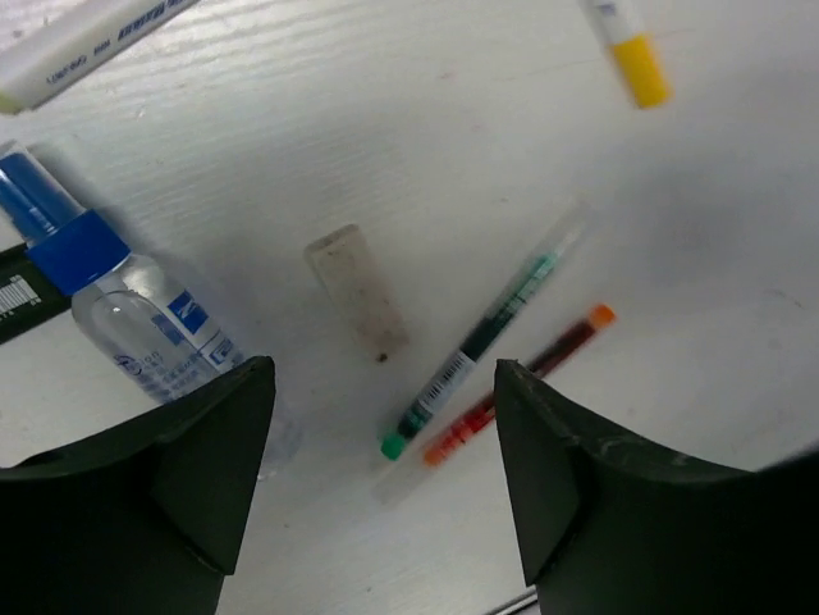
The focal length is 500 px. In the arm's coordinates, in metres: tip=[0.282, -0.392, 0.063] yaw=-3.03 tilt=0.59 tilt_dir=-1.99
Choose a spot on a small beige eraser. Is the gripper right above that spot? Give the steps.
Small beige eraser: at (342, 262)
Spot straight below the gripper: (347, 312)
Gap right in the picture ≈ -0.002 m
Gap up in the picture ≈ 0.019 m
Picture right, in the arm's axes = (cos(yaw), sin(yaw)) = (cos(-3.03), sin(-3.03)) = (-0.994, -0.111)
Picture up, in the arm's axes = (-sin(yaw), cos(yaw)) = (0.111, -0.994)
Move = gap right · picture right + gap up · picture up = -0.002 · (-0.994, -0.111) + 0.019 · (0.111, -0.994) = (0.004, -0.019) m
Target = tip + move = (0.282, -0.392) + (0.004, -0.019) = (0.286, -0.411) m
Length of the move = √(0.004² + (-0.019)²) = 0.019 m
Lined up (within 0.02 m)? 0.019 < 0.02, so yes
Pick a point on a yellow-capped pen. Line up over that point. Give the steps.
Yellow-capped pen: at (630, 45)
Spot straight below the gripper: (347, 312)
Gap right in the picture ≈ 0.113 m
Gap up in the picture ≈ 0.094 m
Picture right, in the arm's axes = (cos(yaw), sin(yaw)) = (cos(-3.03), sin(-3.03)) = (-0.994, -0.111)
Picture up, in the arm's axes = (-sin(yaw), cos(yaw)) = (0.111, -0.994)
Move = gap right · picture right + gap up · picture up = 0.113 · (-0.994, -0.111) + 0.094 · (0.111, -0.994) = (-0.102, -0.106) m
Target = tip + move = (0.282, -0.392) + (-0.102, -0.106) = (0.180, -0.498) m
Length of the move = √((-0.102)² + (-0.106)²) = 0.147 m
Lined up to begin with (within 0.02 m)? 0.147 ≥ 0.02, so no
